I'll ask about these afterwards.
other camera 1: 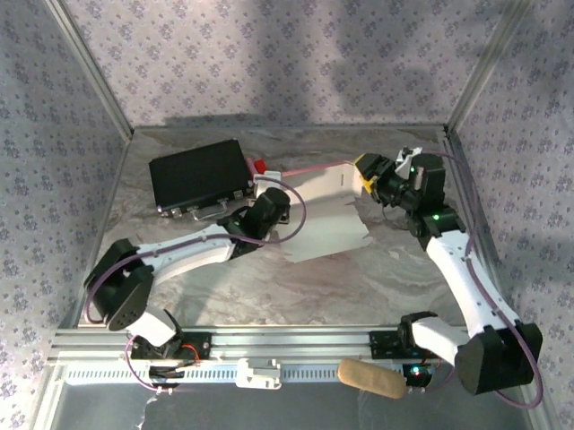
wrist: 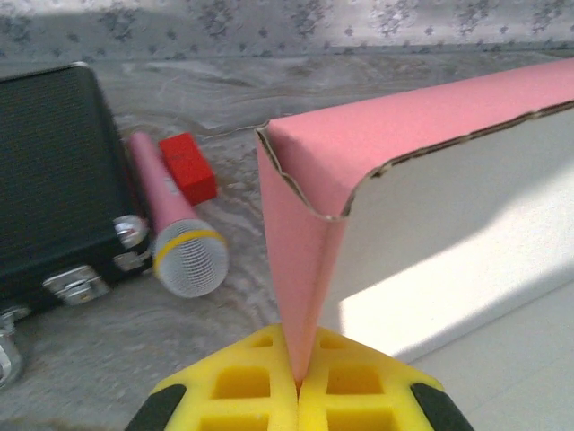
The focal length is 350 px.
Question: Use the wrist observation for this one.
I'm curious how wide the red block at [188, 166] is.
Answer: 32 mm

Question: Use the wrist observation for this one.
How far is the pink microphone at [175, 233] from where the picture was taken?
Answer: 241 mm

